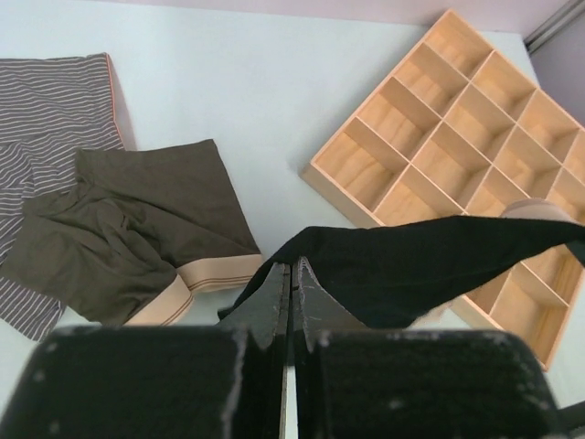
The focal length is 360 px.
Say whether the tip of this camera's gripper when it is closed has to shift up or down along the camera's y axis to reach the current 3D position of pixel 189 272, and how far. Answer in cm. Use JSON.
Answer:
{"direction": "down", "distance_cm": 4.5}

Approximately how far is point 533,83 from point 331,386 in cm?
80.0

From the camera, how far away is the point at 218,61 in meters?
0.542

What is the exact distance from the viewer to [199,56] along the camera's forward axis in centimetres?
53.6

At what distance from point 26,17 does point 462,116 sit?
691 millimetres

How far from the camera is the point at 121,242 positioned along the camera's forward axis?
1.315 ft

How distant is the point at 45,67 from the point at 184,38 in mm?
191

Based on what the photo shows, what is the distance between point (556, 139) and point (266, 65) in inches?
22.09

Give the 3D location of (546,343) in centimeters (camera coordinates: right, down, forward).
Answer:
(37.7, 18.4, 52.3)

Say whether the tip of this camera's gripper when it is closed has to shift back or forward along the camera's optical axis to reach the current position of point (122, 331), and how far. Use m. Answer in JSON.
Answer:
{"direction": "back", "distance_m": 0.115}

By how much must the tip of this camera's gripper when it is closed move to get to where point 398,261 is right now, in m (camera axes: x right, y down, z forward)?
(0.050, 0.001, 0.013)

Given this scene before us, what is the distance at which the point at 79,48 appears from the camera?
0.491m

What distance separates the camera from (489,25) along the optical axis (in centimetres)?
71.5

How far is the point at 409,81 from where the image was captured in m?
0.627

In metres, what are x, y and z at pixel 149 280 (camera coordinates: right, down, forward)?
(-0.164, 0.068, 0.400)

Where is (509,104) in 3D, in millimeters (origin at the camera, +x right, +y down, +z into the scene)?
(412, -220, 671)

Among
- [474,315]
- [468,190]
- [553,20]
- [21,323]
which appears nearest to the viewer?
[21,323]

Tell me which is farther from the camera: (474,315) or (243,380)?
(474,315)

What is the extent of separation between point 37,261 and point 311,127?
1.317 ft

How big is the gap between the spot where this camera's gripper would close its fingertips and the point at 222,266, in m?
0.313

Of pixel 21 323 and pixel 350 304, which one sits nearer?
pixel 350 304

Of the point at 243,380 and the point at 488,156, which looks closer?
the point at 243,380

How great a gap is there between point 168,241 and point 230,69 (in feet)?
0.938

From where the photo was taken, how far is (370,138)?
1.764 feet

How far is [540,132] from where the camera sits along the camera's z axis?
0.673 metres

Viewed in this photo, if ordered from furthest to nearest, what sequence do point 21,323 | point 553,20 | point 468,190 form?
1. point 553,20
2. point 468,190
3. point 21,323

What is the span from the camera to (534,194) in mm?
607
